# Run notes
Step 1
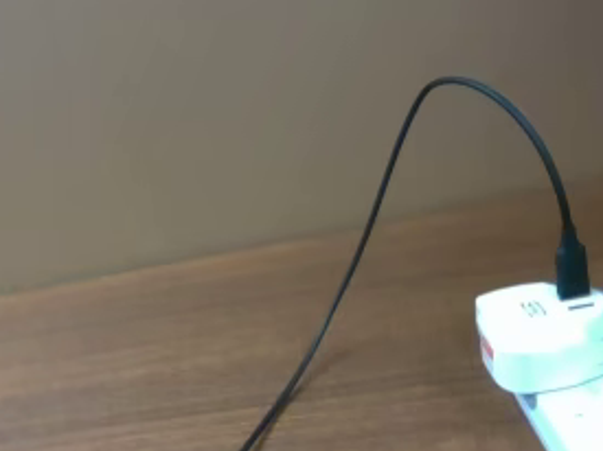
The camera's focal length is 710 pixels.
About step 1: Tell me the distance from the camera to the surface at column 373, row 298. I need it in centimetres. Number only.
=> 50.9
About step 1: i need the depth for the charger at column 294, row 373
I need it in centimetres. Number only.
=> 44.3
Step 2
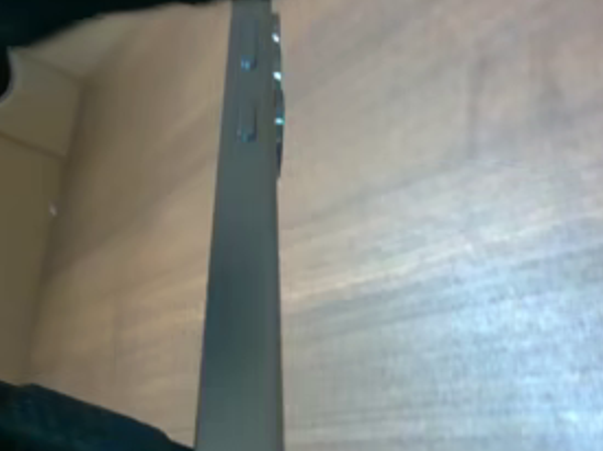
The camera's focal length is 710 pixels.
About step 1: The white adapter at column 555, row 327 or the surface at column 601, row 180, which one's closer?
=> white adapter at column 555, row 327
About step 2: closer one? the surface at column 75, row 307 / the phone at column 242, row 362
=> phone at column 242, row 362
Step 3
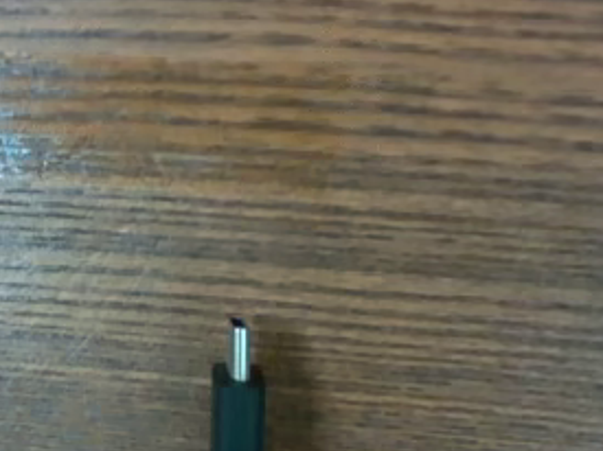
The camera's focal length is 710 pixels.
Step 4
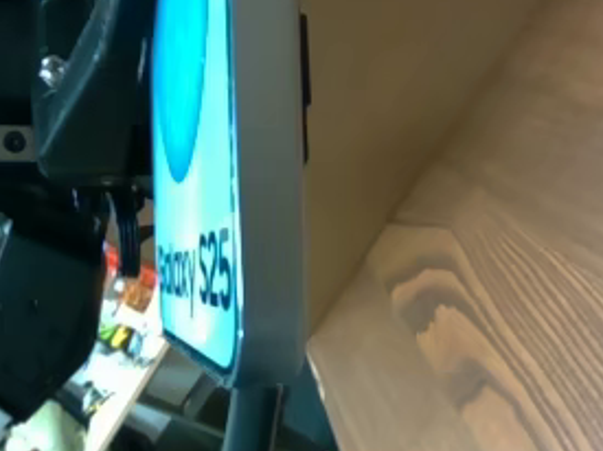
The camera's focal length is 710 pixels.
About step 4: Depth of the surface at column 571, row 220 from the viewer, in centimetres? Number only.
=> 59.5
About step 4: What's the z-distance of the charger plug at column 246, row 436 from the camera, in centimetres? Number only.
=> 9.2
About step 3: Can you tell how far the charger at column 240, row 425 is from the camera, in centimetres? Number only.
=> 8.7
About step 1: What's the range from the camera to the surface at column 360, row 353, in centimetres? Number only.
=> 44.8
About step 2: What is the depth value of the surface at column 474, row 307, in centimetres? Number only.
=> 29.5
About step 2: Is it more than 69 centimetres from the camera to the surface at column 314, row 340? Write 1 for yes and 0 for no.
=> 0
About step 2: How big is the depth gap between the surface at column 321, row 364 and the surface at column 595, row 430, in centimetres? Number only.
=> 11.9
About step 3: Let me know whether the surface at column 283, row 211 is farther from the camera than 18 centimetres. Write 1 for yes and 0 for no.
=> 0
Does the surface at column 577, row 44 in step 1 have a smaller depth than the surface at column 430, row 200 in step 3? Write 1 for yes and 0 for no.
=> 0
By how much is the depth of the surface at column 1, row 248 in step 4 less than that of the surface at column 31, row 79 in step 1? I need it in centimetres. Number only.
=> 31.5
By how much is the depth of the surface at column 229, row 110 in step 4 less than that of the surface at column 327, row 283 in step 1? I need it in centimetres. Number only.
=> 46.6
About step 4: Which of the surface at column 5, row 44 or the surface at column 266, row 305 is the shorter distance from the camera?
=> surface at column 266, row 305
